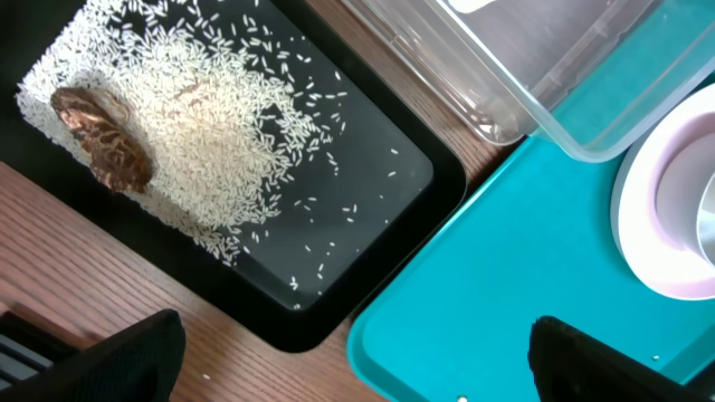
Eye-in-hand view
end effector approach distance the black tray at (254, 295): 6.1in
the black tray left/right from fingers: Left 3.3in
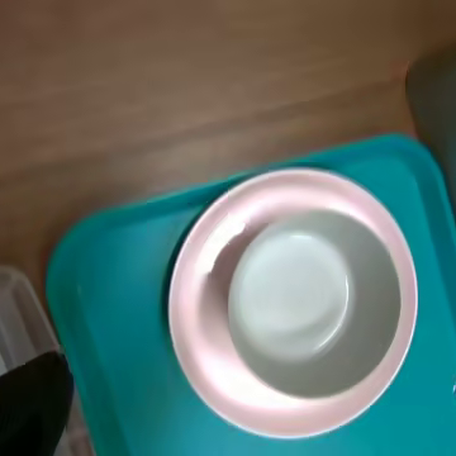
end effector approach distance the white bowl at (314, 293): 7.4in
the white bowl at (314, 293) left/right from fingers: Right 1.4in
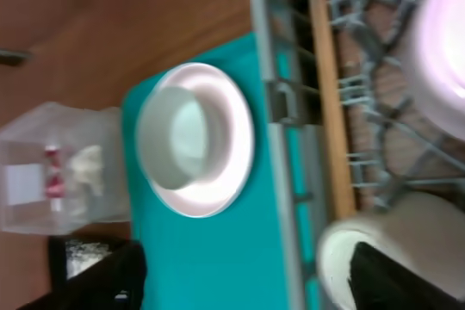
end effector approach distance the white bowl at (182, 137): 11.1in
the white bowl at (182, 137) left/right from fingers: Left 3.5in
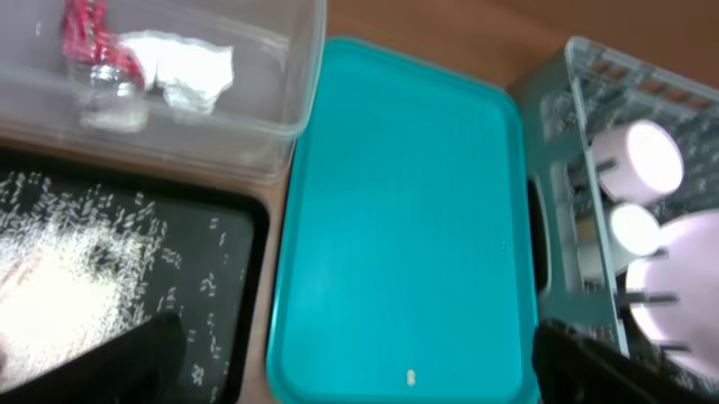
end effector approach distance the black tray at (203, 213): 9.1in
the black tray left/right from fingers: Left 5.8in
